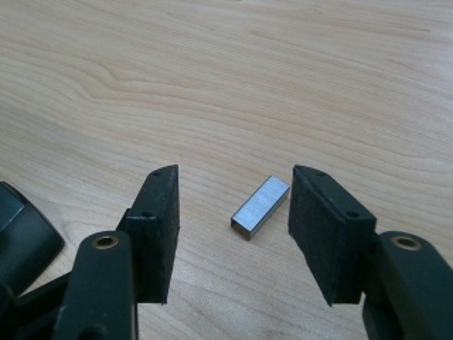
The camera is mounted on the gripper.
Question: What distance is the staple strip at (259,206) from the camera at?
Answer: 15.7 centimeters

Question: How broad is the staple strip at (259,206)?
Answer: 1.3 centimeters

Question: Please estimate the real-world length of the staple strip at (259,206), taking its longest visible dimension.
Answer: 3.6 centimeters

